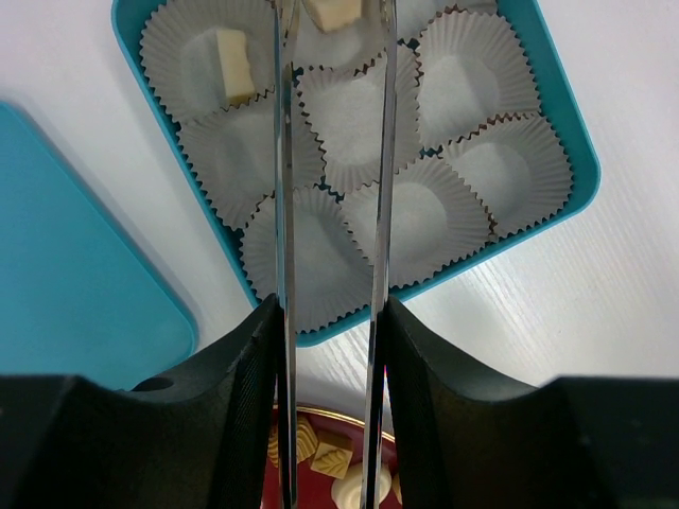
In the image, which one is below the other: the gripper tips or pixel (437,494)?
pixel (437,494)
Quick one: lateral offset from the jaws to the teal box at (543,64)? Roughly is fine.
right 108 millimetres
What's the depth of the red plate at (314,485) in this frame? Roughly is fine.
259 millimetres
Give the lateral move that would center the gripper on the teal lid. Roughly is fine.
left 144 millimetres
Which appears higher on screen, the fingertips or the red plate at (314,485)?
the fingertips
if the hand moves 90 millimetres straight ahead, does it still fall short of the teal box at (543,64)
yep
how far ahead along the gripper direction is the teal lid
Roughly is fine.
51 millimetres
